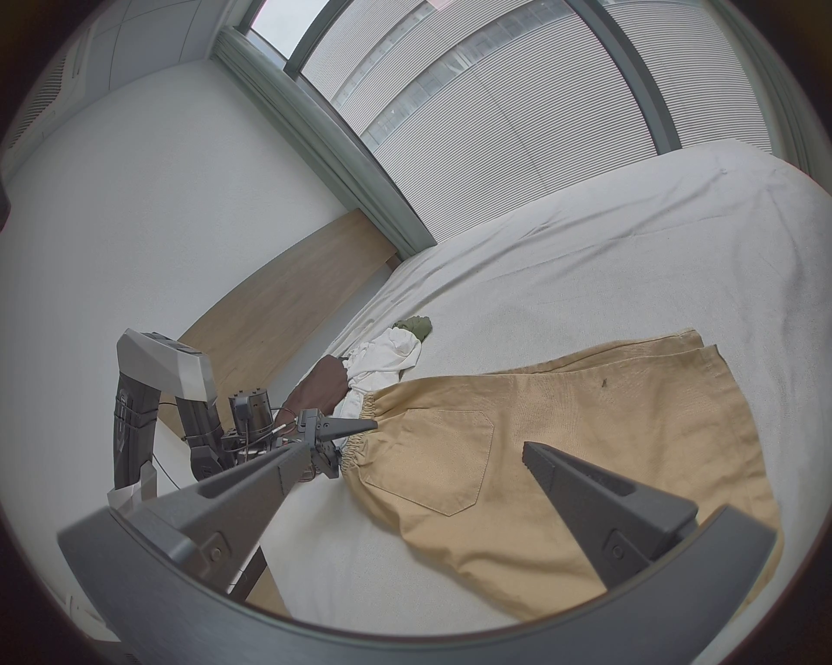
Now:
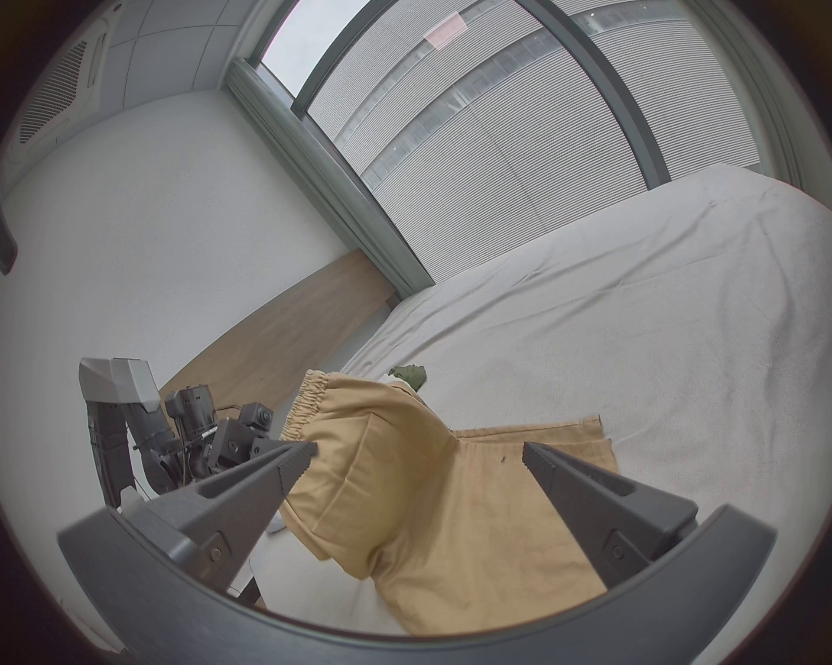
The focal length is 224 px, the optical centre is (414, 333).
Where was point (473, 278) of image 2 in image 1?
[477, 235]
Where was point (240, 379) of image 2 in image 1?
[240, 343]
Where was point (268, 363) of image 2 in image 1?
[267, 325]
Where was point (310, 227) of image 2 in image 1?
[307, 188]
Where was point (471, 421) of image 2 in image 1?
[483, 364]
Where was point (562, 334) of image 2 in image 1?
[575, 278]
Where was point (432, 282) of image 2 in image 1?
[434, 242]
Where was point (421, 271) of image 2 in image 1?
[423, 230]
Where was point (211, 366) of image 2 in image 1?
[210, 331]
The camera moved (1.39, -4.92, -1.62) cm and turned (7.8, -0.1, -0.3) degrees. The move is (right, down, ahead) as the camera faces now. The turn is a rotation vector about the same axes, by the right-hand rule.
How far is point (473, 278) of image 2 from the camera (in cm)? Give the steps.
Match in image 1: (477, 235)
Lens distortion: small
Corrected for the turn = (477, 235) rotated by (-7.8, 0.1, 0.3) degrees = (475, 270)
Shift in y = 270 - 278 = -8 px, too small to triangulate
Depth by eye ≈ 99.0 cm
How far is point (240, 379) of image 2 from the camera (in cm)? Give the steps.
Match in image 1: (240, 343)
Lens distortion: too large to triangulate
Depth by eye ≈ 78.6 cm
